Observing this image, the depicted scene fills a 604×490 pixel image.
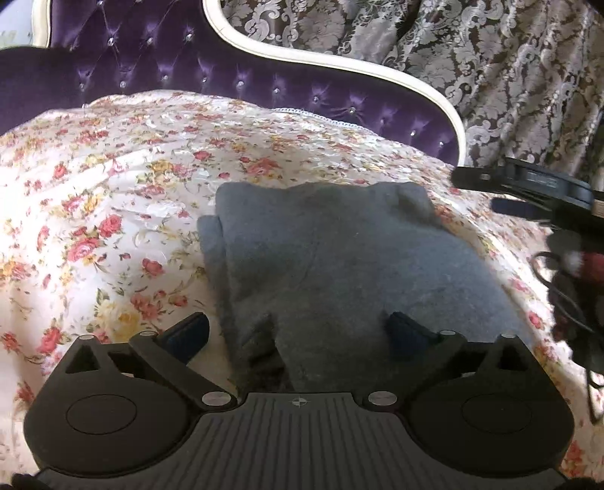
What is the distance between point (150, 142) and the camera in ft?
0.931

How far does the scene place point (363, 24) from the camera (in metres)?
0.495

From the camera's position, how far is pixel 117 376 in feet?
0.199

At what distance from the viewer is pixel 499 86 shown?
0.534 m

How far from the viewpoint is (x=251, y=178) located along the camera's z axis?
279mm

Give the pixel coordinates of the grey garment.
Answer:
[339,256]

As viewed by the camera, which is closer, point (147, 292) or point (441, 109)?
point (147, 292)

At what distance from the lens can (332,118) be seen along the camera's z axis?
0.617m

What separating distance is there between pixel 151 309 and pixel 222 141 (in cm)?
27.1

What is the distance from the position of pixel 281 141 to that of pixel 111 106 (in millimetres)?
350

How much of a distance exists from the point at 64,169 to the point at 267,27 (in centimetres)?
57.9

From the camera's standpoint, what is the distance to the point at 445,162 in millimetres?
693

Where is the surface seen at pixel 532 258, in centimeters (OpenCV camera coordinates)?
(40.9, 1.3, 36.5)

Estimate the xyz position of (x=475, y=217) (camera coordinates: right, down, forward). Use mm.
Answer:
(301, -58, 406)

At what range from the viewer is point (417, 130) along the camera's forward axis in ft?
2.105

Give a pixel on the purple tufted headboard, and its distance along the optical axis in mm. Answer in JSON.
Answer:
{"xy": [158, 75], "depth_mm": 499}

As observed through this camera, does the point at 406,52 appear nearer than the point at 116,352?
No

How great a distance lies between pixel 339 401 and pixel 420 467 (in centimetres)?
2.7

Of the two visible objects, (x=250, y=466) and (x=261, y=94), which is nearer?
(x=250, y=466)
